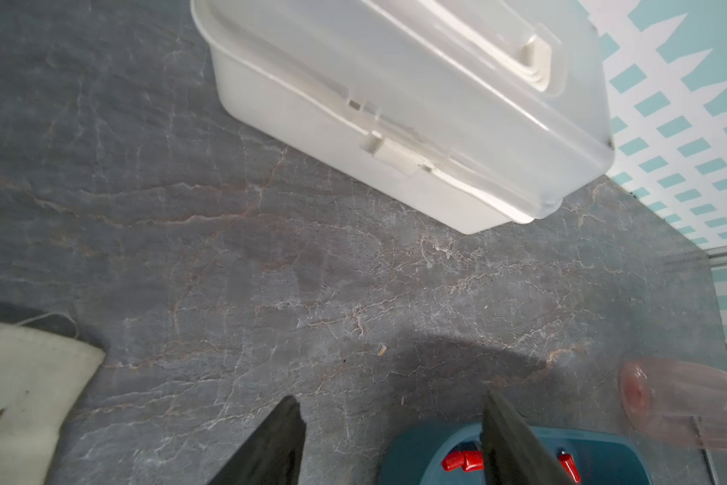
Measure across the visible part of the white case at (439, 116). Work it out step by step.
Real size ≈ 25.5 cm
Edges: (234, 116), (608, 116)
Size in pixels = 608 − 234 = 374 px
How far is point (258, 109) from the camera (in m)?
0.192
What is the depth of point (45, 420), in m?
0.131
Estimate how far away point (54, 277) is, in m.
0.152
